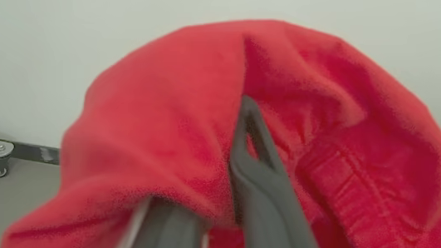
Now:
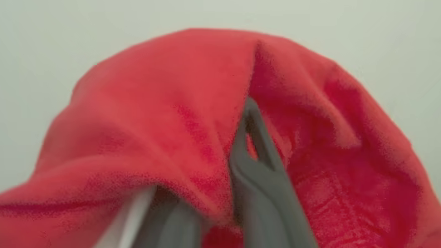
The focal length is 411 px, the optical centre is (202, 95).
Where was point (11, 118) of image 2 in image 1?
[161, 16]
